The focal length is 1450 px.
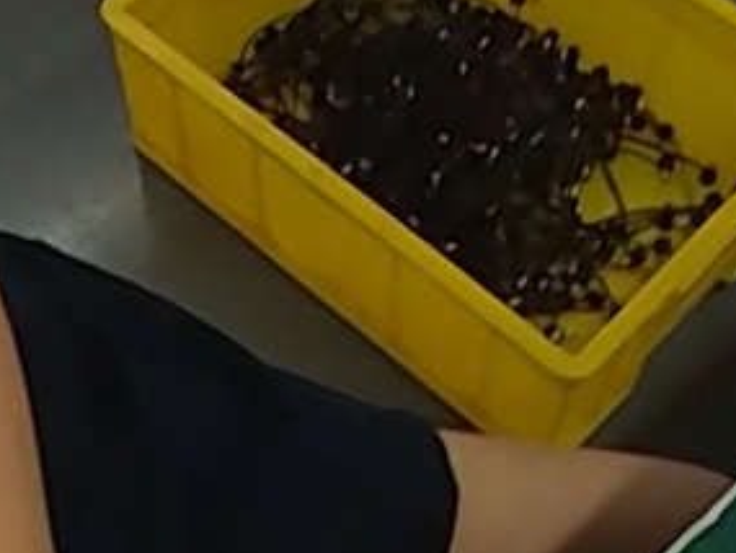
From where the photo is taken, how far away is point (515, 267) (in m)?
1.132

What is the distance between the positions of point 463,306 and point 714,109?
333mm

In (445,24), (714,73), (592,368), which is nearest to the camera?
(592,368)

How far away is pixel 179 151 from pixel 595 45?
0.366 meters

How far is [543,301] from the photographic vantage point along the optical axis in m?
1.151

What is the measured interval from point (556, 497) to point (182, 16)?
2.773 ft

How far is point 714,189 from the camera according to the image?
118.6 cm

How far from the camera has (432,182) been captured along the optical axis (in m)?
1.177

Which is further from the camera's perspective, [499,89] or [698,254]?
[499,89]

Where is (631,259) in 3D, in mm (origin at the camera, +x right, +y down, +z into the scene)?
(210, -14, 1162)

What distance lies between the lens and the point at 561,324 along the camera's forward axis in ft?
3.772

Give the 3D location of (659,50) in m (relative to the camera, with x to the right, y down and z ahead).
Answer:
(0.242, -0.187, 1.201)

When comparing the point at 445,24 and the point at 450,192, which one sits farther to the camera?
the point at 445,24

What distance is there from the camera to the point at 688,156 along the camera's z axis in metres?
1.212

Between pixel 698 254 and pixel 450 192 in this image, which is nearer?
pixel 698 254

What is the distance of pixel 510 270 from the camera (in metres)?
1.131

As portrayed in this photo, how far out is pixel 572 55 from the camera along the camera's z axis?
1259 mm

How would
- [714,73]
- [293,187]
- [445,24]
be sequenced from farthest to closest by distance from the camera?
[445,24] > [714,73] > [293,187]

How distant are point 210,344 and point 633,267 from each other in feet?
2.305

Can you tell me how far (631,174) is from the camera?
48.26 inches

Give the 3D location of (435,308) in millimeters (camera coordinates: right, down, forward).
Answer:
(47, 22, 1023)

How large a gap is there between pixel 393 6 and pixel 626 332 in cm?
48.8
